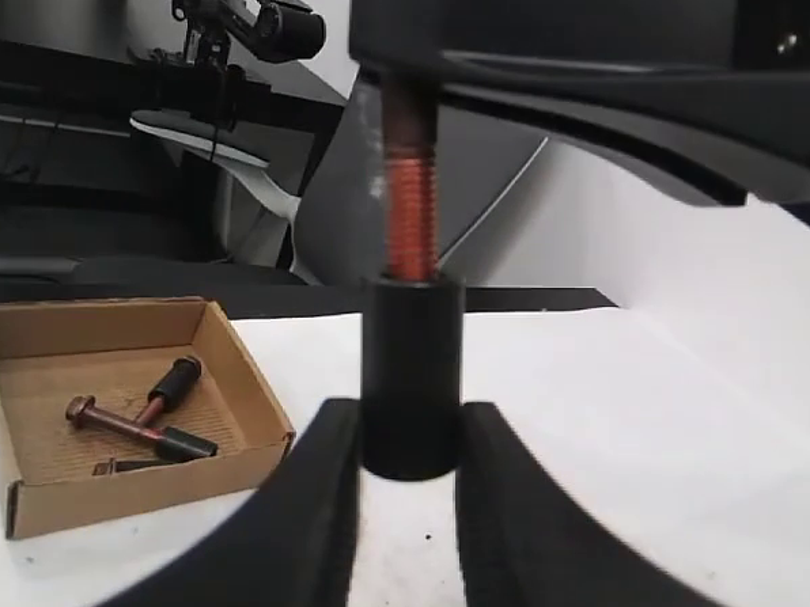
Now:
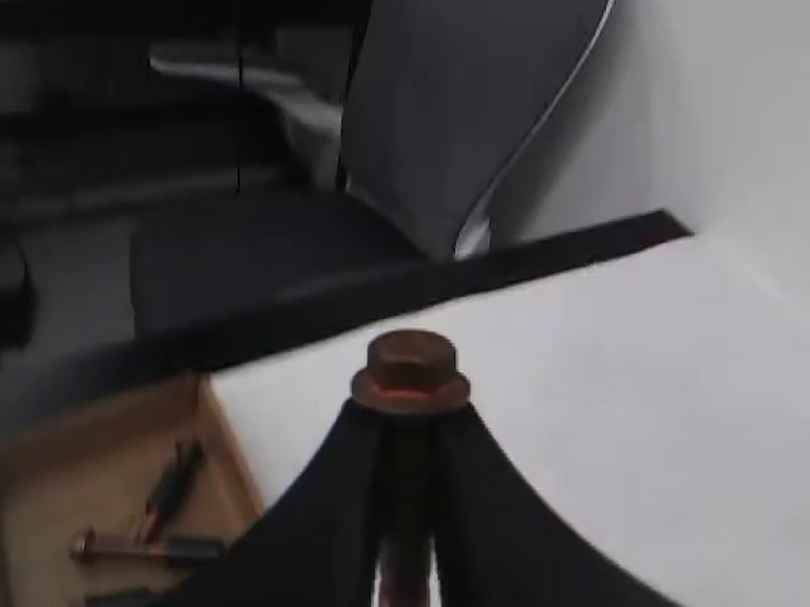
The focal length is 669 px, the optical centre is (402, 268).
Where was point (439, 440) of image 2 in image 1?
on the gripper
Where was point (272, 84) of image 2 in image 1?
[240, 164]
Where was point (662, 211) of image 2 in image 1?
[593, 288]
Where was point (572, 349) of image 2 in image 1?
[531, 361]
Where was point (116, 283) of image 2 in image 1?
hidden
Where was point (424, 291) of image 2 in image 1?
hidden
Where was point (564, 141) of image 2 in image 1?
[507, 236]
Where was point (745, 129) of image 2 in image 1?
[667, 218]
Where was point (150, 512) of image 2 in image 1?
[153, 399]
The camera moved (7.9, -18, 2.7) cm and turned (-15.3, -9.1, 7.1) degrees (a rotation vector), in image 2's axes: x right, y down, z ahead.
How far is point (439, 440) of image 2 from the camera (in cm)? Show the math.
Match in image 1: it moves with the camera, so can't triangulate
Estimated depth ≈ 10.2 cm
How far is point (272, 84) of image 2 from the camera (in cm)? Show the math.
Match in image 1: (240, 164)
Lens distortion: small
Corrected for the turn = (240, 164) rotated by (15.3, 9.1, -7.1) degrees = (318, -10)
Shift in y = -10 − 84 = -94 px
Pixels from centre = -10 − 268 = -278 px
Depth = (focal length × move down − pixels from centre × move ahead) ÷ shift = (669 × (-18) − (-278) × 2.7) ÷ (-94) = (-12042 − (-750.6)) ÷ (-94) = -11291.4 ÷ (-94) = 120.1 cm
